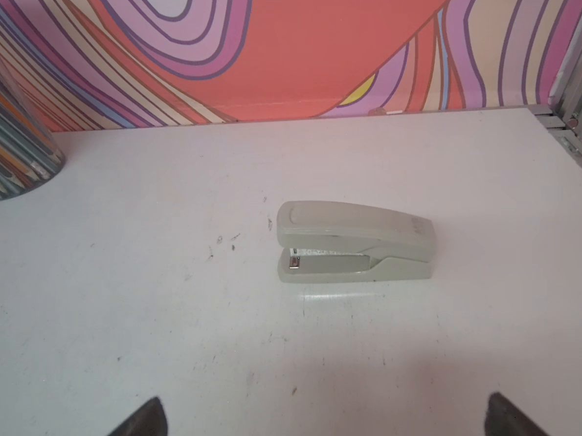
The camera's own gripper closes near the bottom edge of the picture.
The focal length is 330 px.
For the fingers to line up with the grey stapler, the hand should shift 1.3 cm right.
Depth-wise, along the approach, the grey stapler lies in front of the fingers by 12.5 cm.
